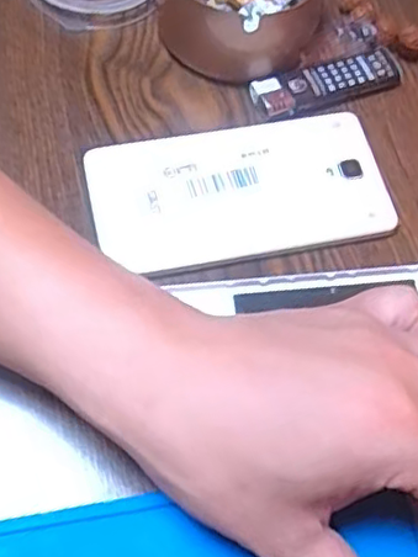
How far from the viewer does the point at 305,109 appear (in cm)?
38.6

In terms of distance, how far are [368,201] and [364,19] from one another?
118 mm

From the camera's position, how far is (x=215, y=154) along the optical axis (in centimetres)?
36.3

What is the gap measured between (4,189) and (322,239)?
0.497 ft

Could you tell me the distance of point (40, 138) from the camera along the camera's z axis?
37.1 centimetres

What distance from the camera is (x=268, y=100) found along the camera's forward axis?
38.5 centimetres

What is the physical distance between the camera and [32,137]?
371 mm

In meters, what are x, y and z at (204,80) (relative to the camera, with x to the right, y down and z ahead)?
(-0.003, -0.108, 0.397)

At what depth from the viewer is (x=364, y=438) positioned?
23.7 cm

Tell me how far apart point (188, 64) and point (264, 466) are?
23.8 cm

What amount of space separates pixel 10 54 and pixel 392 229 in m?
0.222

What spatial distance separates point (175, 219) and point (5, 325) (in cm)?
11.5

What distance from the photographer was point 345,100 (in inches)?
15.50

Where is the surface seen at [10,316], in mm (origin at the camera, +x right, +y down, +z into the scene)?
(-70, 13, 259)

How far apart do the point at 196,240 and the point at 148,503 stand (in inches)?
4.67

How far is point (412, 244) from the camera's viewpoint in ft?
1.198

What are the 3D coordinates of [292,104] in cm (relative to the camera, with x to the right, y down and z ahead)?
(4.3, -9.2, 38.6)

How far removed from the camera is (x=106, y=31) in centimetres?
40.6
